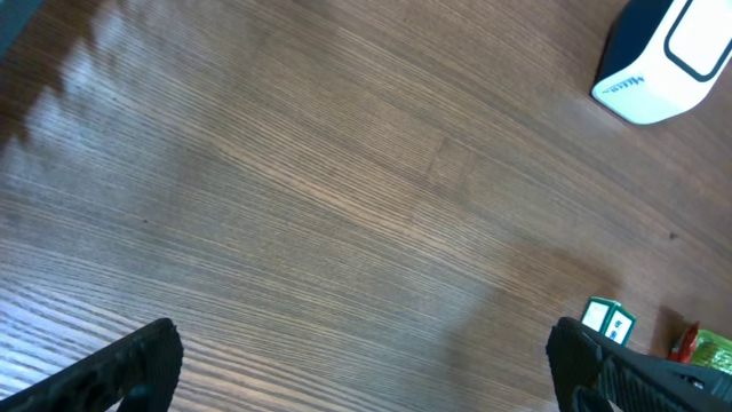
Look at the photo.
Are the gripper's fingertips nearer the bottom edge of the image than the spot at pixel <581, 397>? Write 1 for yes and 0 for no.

0

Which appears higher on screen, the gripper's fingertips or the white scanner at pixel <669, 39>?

the white scanner at pixel <669, 39>

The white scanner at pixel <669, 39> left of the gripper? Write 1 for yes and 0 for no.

0

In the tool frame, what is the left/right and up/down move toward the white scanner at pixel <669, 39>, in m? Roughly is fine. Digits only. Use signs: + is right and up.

0.27, 0.06

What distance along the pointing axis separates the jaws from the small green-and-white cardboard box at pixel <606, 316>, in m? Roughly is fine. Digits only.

0.20

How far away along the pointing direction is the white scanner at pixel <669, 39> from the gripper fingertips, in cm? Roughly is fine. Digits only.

29

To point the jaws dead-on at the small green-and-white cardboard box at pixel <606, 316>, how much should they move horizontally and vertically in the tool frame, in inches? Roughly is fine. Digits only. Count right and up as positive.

9, -7

